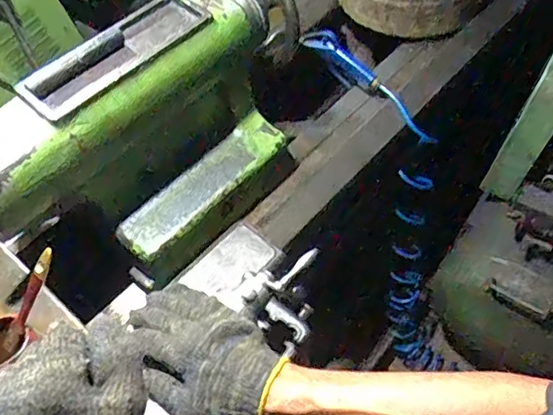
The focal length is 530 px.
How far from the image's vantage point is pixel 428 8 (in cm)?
100.9

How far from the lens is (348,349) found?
1423mm

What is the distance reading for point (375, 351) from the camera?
1435mm

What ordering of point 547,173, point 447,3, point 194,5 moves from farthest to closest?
point 547,173 → point 447,3 → point 194,5

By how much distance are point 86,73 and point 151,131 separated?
0.137 metres

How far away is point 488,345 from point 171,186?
958 mm

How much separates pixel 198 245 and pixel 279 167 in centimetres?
22.9

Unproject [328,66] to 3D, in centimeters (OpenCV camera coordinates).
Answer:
(9.8, -26.7, 101.0)

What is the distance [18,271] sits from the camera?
68.6cm

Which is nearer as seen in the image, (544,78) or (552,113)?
(544,78)

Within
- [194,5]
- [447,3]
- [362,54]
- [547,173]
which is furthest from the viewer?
[362,54]

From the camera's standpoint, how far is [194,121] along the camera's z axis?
30.13 inches

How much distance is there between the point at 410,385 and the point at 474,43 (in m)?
0.801

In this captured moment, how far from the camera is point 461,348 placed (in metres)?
1.386

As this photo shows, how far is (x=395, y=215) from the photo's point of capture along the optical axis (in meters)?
1.119

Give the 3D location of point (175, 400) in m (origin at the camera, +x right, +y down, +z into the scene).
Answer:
(-0.093, 0.178, 0.490)

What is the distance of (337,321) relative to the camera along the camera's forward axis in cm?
136.2

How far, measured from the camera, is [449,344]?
1396mm

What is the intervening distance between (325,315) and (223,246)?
66.3cm

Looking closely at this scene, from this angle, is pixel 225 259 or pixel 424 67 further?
pixel 424 67

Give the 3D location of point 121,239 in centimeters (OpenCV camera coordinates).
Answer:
(-21.4, 4.5, 73.4)

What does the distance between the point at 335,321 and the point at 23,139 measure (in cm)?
96.6
